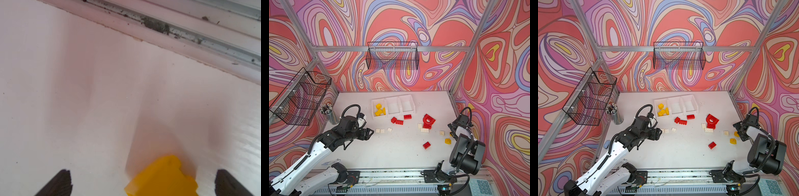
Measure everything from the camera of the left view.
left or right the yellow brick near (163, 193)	right
